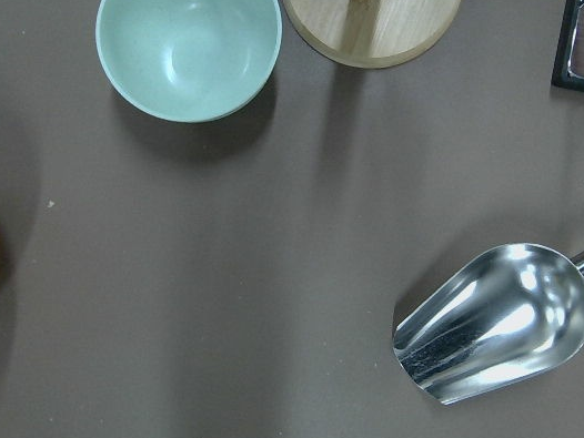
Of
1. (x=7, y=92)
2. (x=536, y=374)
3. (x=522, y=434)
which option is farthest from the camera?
(x=7, y=92)

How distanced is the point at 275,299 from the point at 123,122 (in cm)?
19.2

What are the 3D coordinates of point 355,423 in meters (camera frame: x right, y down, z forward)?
(0.051, 0.162, 0.408)

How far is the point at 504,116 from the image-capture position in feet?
1.342

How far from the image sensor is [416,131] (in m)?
0.413

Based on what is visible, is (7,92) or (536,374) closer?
(536,374)

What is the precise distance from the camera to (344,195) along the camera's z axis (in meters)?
0.414

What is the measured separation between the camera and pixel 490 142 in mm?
409

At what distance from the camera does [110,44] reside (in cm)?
37.9

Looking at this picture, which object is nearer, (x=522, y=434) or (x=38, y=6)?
(x=522, y=434)

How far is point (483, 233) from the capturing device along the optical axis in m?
0.407

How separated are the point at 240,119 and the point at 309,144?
0.060 metres

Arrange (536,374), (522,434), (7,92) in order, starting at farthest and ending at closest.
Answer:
(7,92)
(522,434)
(536,374)

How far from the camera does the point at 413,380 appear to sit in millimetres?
399

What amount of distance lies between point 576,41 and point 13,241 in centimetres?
48.5

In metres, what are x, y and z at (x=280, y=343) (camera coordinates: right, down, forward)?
(-0.009, 0.100, 0.413)

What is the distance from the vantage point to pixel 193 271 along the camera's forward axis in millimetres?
419

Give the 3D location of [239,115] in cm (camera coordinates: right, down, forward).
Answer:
(-4.3, -8.5, 42.2)

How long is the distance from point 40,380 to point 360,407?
258mm

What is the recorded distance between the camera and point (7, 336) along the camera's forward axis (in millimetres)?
426

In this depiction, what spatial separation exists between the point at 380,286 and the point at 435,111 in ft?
0.490

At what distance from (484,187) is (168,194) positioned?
256mm
